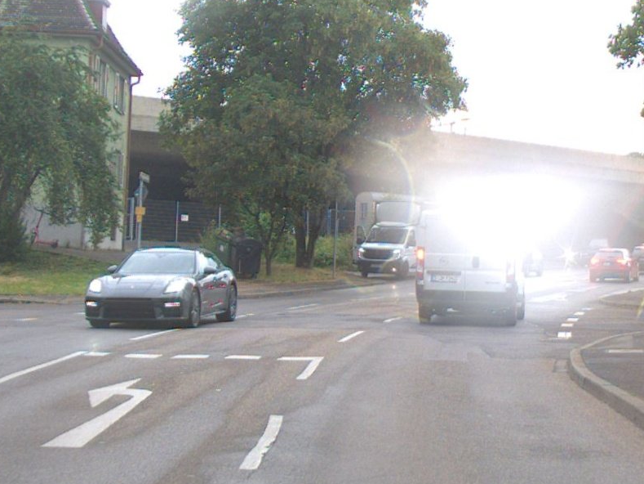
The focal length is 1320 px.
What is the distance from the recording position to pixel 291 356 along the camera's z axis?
18465 mm

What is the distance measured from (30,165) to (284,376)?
25319 mm

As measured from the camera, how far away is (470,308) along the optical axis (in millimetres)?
26090

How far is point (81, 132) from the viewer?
136ft

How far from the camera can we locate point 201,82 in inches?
2058

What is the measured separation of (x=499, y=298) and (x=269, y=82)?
83.3ft

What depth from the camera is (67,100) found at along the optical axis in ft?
143

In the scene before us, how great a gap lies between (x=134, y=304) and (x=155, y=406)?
443 inches

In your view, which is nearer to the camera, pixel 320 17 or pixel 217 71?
pixel 320 17

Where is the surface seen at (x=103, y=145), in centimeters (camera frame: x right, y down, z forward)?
(-711, -299, 4359)

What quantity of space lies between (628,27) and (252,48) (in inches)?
667

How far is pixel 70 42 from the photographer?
48.6m

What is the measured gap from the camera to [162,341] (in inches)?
838

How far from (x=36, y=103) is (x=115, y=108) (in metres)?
13.3

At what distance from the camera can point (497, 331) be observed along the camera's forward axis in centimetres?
2532

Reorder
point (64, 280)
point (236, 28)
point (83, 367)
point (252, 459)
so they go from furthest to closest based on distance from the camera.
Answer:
point (236, 28)
point (64, 280)
point (83, 367)
point (252, 459)

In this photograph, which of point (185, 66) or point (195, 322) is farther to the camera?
point (185, 66)

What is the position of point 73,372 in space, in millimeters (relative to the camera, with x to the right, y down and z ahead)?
(-3014, 1513, 16296)

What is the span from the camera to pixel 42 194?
159 feet

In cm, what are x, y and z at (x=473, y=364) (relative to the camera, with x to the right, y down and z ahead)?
(207, 160, 1796)

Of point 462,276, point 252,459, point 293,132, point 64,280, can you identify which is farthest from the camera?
point 293,132

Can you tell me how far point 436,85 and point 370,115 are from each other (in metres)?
3.74

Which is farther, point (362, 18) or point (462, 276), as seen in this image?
point (362, 18)
